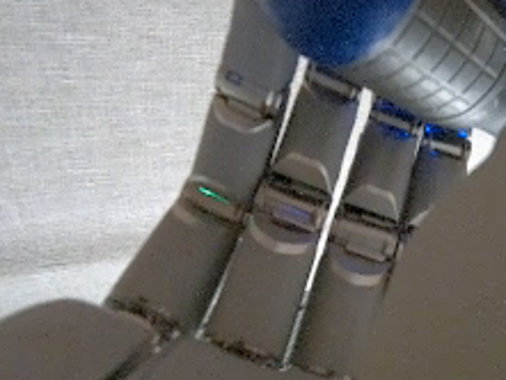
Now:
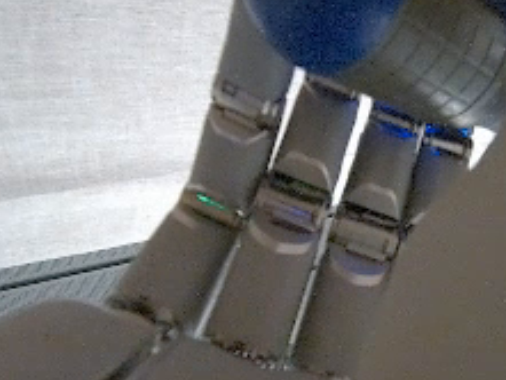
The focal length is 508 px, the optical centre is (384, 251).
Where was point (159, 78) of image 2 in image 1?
hidden
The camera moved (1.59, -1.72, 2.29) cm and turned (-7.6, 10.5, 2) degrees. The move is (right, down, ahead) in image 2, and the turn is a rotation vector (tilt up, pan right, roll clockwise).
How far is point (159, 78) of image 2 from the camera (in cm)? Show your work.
Same point in image 1: hidden, so can't triangulate
Depth ≈ 59.5 cm
